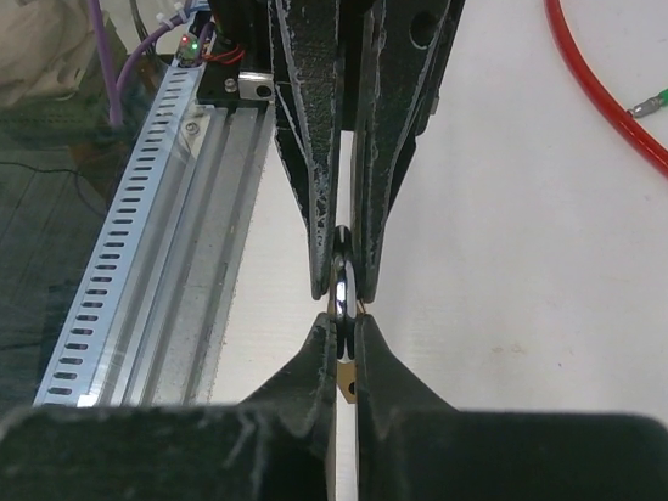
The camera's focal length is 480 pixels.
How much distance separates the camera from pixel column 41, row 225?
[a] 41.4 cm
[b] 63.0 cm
[a] 41.4 cm
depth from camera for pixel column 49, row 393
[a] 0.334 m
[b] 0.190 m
[a] 0.334 m
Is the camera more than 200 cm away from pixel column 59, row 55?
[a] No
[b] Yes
[a] No
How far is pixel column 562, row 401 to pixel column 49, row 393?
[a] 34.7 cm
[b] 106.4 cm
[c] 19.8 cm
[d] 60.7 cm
[a] 34.7 cm
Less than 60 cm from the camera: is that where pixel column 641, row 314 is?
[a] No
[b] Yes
[b] Yes
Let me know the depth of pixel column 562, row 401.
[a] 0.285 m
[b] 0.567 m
[a] 0.285 m
